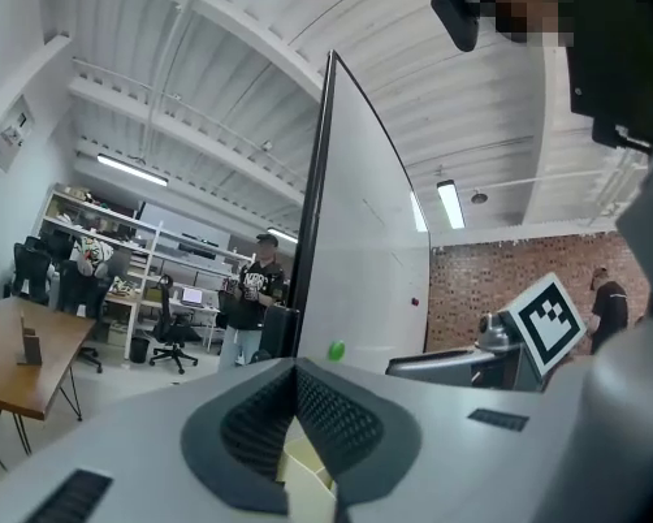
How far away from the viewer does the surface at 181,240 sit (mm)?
I'd say 3330 mm.
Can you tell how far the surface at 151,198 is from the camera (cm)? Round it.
Looks like 300 cm.
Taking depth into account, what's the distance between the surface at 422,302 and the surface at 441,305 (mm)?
They're about 3046 mm apart.
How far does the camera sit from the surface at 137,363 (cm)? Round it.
Roughly 161 cm.
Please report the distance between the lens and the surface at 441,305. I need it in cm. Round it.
The surface at 441,305 sits about 350 cm away.
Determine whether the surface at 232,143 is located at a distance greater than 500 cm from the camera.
Nope.
